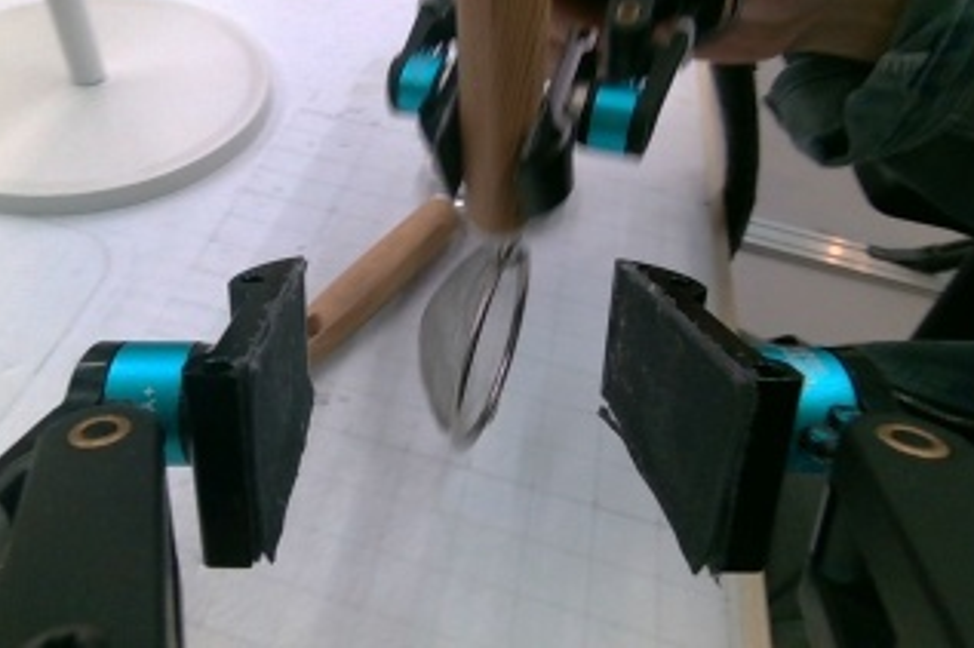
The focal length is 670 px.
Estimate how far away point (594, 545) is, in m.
0.233
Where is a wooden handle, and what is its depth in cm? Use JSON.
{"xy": [419, 241], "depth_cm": 30.3}
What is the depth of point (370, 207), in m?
0.343
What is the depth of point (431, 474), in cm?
24.7
